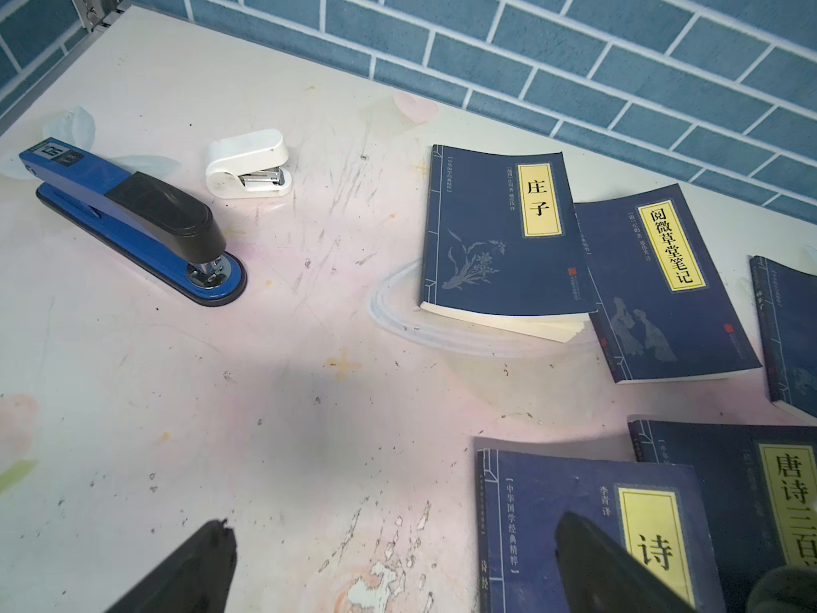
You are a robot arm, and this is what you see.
Check the distance from my fingertips to the dark blue book at [666, 322].

About 32.4 centimeters

What's the distance to the small white stapler at [244, 160] from the camera position?

About 25.6 centimeters

To get the tool pointing straight at the small white stapler at [244, 160], which way do I go and by how much?

Left 11.2 centimeters, up 7.6 centimeters

